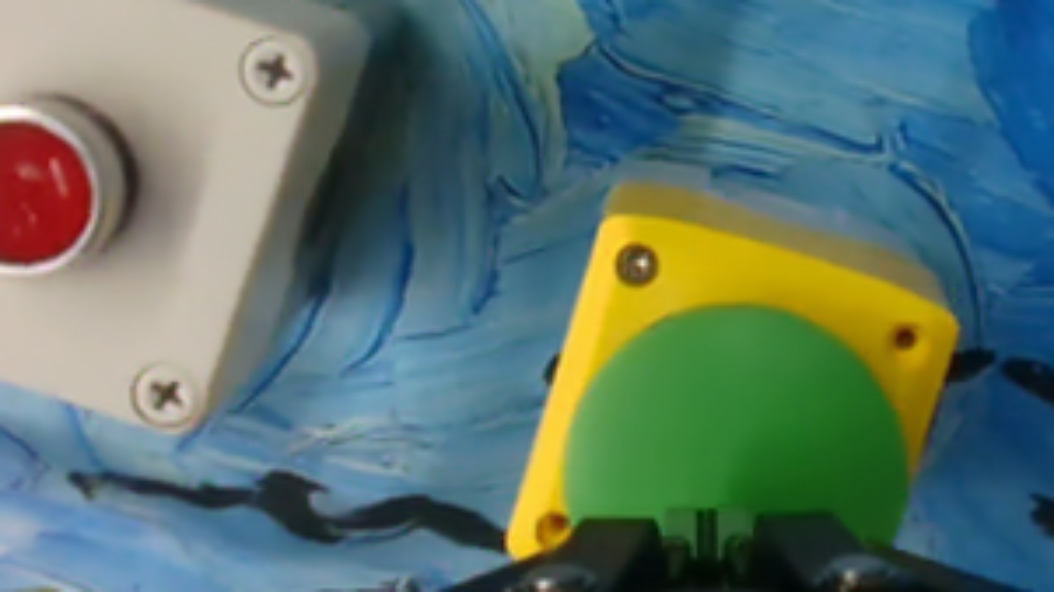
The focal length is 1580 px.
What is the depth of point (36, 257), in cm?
25.1
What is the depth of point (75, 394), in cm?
26.8
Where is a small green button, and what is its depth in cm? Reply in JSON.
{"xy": [737, 418], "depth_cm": 27.0}
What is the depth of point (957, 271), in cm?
35.2
